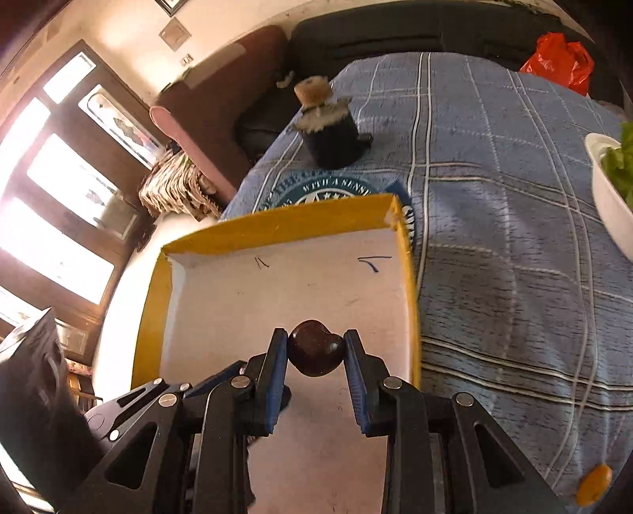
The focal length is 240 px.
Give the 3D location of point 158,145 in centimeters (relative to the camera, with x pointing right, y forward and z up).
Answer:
(-186.8, 220.7, 154.9)

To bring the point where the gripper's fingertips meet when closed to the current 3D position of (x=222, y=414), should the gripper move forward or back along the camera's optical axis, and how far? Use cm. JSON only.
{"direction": "back", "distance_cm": 6.9}

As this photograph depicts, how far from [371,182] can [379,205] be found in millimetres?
66

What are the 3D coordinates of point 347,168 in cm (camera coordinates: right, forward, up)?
(3.5, 23.0, 10.7)

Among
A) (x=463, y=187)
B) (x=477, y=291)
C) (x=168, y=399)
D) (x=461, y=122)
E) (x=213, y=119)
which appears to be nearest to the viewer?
(x=168, y=399)

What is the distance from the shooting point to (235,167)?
114.6 centimetres

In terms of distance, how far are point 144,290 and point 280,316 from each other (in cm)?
211.4

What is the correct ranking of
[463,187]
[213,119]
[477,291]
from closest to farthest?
[477,291], [463,187], [213,119]

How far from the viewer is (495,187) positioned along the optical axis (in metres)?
0.149

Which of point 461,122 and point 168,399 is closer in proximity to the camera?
point 168,399

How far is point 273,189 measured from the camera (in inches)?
9.78

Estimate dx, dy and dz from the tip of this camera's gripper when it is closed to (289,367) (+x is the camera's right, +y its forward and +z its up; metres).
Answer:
(-0.018, 0.035, -0.031)

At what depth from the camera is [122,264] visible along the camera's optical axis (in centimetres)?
219.7

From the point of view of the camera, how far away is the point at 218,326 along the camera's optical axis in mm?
202

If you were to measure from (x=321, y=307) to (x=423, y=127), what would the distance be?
216mm

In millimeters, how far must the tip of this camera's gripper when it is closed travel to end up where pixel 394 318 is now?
57

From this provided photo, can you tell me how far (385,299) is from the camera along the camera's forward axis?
15.8 cm

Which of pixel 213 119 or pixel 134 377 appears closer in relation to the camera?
pixel 134 377

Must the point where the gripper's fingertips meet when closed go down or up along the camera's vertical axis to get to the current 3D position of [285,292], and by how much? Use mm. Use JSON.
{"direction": "up", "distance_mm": 21}

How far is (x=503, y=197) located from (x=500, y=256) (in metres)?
0.055

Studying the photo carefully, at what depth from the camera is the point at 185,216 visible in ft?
6.145

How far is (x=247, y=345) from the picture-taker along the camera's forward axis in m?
0.184

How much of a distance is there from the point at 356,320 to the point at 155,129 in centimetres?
324.4

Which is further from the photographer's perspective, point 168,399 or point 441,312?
point 441,312

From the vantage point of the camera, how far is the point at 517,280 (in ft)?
0.390

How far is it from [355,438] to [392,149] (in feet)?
0.817

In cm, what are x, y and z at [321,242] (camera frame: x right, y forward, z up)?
(0.7, 19.3, 2.4)
